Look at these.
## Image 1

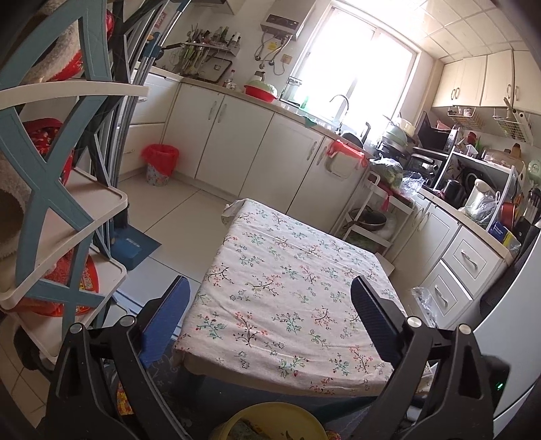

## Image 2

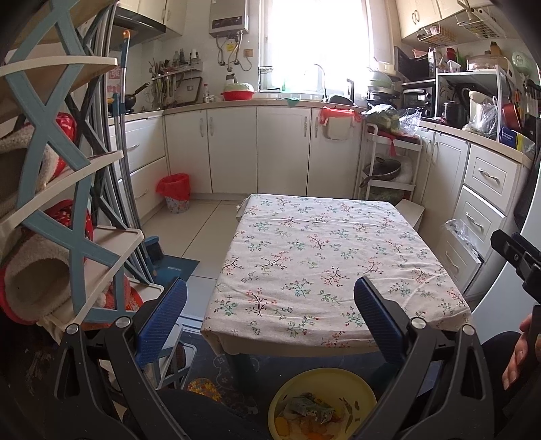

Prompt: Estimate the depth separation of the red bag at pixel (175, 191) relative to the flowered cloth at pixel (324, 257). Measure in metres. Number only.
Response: 0.962

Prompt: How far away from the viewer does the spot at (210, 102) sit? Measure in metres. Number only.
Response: 1.276

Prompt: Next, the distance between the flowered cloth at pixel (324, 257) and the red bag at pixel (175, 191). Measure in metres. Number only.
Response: 1.280

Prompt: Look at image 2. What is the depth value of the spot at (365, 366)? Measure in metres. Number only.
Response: 0.533

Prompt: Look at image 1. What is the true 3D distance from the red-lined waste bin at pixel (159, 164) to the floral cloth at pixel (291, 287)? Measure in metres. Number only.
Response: 1.250

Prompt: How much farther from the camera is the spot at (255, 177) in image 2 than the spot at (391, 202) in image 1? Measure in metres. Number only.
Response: 0.406

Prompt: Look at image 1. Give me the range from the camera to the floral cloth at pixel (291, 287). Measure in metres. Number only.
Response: 0.377

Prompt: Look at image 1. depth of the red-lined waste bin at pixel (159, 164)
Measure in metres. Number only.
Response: 1.223

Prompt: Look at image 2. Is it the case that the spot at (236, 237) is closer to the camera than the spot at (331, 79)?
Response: yep

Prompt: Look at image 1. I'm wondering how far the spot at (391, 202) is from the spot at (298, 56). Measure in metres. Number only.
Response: 1.515

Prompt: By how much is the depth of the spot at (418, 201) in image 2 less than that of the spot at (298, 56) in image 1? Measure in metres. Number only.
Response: 0.348

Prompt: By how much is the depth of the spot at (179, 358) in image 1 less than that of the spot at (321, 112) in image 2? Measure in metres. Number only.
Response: 0.999

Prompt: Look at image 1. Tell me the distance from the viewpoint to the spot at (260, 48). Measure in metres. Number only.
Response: 1.431

